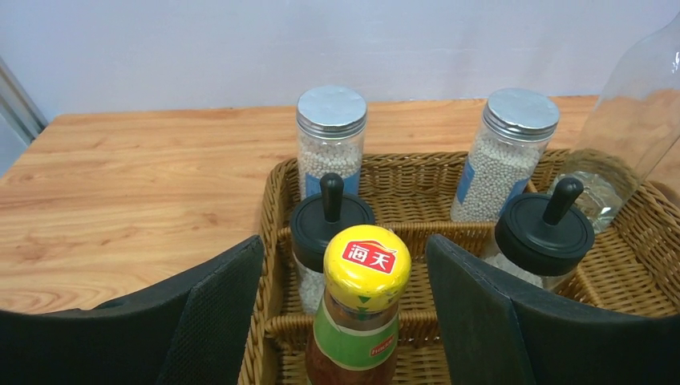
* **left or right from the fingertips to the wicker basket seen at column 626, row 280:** Right.
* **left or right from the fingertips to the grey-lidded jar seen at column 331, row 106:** Left.
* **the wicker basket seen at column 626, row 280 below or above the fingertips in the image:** Below.
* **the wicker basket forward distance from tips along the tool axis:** 3.0 inches.
